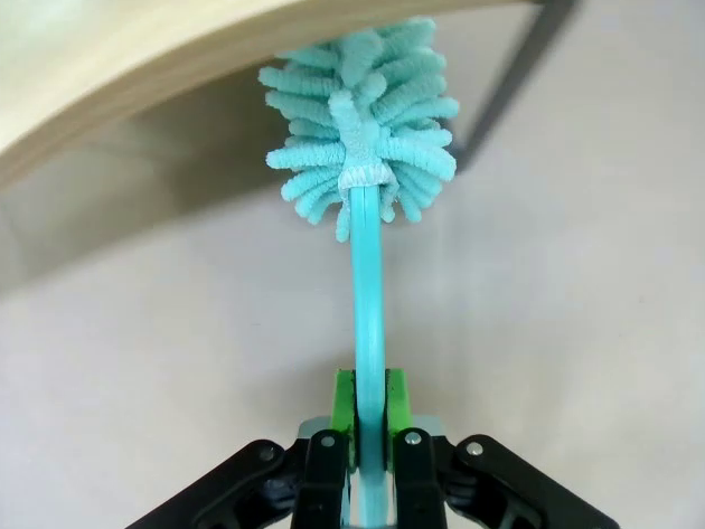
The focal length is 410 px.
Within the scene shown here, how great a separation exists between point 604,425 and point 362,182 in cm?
20.1

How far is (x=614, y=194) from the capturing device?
0.197 metres

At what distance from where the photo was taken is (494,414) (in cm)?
20.6

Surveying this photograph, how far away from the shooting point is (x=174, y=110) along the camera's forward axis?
9.66 inches

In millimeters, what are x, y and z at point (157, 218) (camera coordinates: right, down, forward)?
(-126, -31, 244)

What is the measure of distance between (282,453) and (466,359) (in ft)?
0.458

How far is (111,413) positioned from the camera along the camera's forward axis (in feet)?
0.804

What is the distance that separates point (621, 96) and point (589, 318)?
13.6cm

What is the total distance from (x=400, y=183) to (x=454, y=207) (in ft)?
0.265

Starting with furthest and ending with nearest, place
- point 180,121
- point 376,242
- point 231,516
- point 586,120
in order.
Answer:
1. point 180,121
2. point 586,120
3. point 376,242
4. point 231,516

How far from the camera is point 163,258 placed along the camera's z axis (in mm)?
241

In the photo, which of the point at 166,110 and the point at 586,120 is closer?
the point at 586,120

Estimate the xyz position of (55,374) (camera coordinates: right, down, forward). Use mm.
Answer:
(-236, 86, 256)

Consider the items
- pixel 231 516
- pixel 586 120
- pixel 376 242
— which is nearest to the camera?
pixel 231 516

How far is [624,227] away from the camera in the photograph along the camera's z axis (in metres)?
0.196

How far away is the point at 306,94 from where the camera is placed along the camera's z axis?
0.419 ft

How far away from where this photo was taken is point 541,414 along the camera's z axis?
20.2 centimetres

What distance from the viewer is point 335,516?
0.243ft

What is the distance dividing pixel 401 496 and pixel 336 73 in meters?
0.123

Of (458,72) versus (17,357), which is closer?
(458,72)

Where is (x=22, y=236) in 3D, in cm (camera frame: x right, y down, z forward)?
(-28.2, -2.7, 26.9)

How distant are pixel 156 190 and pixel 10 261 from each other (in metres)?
0.180

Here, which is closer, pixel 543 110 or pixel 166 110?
pixel 543 110
